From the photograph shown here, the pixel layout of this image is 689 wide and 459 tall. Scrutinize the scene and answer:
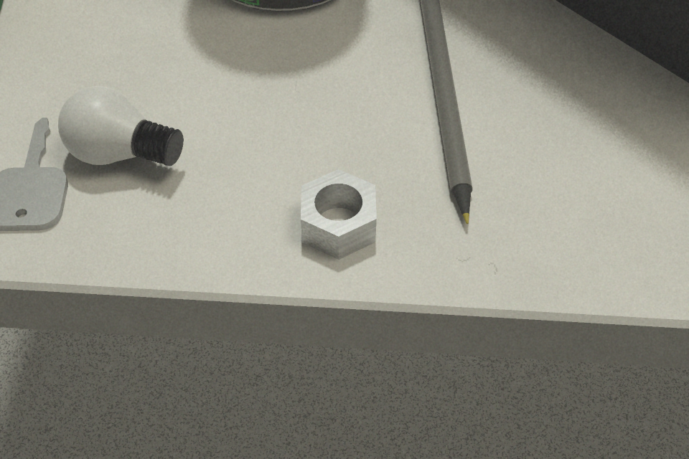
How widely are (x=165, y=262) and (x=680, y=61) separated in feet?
0.709

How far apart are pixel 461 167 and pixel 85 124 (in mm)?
134

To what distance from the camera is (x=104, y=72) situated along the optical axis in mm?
380

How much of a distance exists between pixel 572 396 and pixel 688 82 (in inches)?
33.82

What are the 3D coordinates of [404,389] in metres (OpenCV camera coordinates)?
(0.076, 0.202, 1.184)

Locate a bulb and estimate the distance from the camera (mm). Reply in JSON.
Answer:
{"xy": [113, 130], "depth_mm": 330}

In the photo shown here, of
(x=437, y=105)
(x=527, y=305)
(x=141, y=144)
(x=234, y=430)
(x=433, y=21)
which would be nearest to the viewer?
(x=527, y=305)

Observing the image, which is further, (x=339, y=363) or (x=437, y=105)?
(x=339, y=363)

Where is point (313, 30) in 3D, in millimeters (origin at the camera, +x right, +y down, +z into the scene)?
(-13, -84, 395)

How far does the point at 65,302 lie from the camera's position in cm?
32.2

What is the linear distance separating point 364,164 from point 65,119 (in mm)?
109

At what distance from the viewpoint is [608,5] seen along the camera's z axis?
1.264 ft

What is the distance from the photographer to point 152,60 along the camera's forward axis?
0.384m

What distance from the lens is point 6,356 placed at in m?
1.213

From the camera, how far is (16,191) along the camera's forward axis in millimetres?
338

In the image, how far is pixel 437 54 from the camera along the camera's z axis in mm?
374

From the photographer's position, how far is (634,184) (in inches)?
13.51
